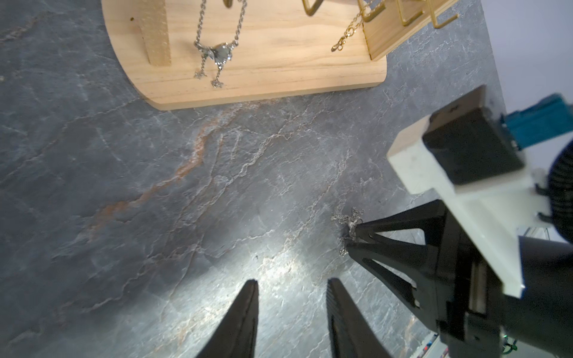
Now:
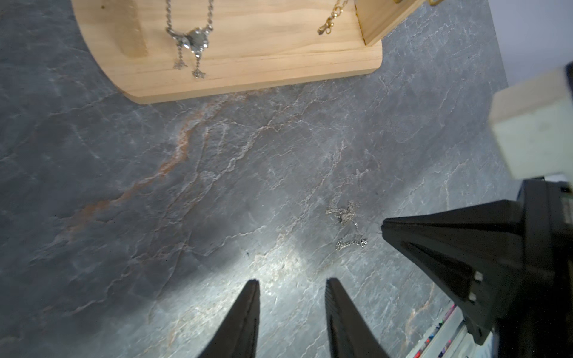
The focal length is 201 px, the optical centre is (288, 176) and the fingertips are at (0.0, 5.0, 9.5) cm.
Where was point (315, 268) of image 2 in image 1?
[320, 272]
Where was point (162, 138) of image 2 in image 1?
[180, 143]
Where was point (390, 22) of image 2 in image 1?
[396, 40]
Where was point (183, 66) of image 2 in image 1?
[203, 76]
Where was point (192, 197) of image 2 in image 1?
[206, 200]
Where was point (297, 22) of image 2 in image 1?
[308, 37]
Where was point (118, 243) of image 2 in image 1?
[136, 243]
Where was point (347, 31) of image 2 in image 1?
[354, 46]
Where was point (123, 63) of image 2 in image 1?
[148, 71]
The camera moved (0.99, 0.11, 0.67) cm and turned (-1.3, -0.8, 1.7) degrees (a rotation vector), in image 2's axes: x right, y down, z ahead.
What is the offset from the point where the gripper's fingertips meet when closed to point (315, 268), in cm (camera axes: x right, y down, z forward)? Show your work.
Same point in image 1: (320, 272)
Lens distortion: small
Without the rotation = (320, 272) rotated by (1.3, 0.8, -1.7) degrees = (325, 266)
Disparity in x = 325 - 315 = 10 px
Pixels from centre = 325 - 288 = 37 px
Depth = (focal length * move right - pixels from centre * move ahead) / disparity = (201 * 0.99 - 37 * 0.67) / 10 = (198.99 - 24.79) / 10 = 174.2 / 10 = 17.4 cm
Right of the camera ≈ 2.3 cm
Down from the camera ≈ 7.4 cm
Offset = (right, down, depth) - fingertips = (2.3, 7.4, 17.4) - (0.0, 5.0, 9.5) = (2.3, 2.4, 7.9) cm
If I closed now, would that point be between the fingertips? no
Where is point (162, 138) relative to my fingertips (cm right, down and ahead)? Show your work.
Same point in image 1: (180, 143)
Lens distortion: small
Without the rotation = (180, 143) rotated by (1.3, 0.8, -1.7) degrees = (182, 142)
Disparity in x = 182 - 162 = 20 px
Pixels from centre = 182 - 288 = -106 px
Depth = (focal length * move right - pixels from centre * move ahead) / disparity = (201 * 0.99 - (-106) * 0.67) / 20 = (198.99 - (-71.02)) / 20 = 270.01 / 20 = 13.5 cm
Right of the camera ≈ -8.5 cm
Down from the camera ≈ -2.4 cm
Offset = (right, down, depth) - fingertips = (-8.5, -2.4, 13.5) - (0.0, 5.0, 9.5) = (-8.5, -7.4, 4.0) cm
If I closed now, would that point be between the fingertips? no
